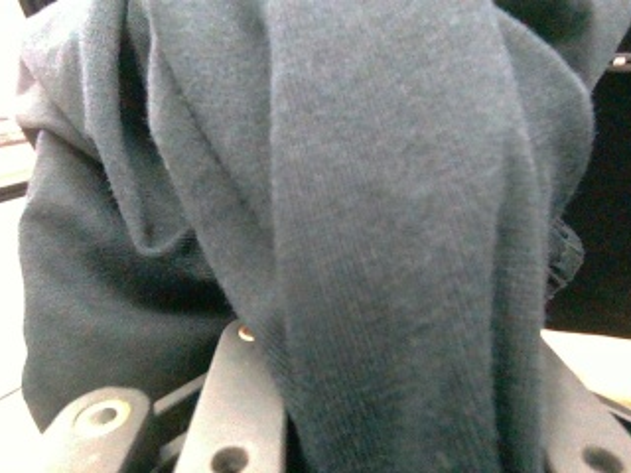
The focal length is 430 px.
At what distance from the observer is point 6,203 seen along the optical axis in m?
1.053

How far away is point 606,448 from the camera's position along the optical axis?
0.060 metres

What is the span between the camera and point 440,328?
56 mm

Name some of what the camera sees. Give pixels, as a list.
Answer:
- knit cloth (361,227)

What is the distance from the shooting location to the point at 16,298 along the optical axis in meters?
0.683

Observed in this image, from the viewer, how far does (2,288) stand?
70.9 centimetres

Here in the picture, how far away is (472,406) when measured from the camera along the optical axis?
5.7 cm

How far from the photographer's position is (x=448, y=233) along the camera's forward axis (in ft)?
0.181

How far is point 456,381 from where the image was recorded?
0.187ft
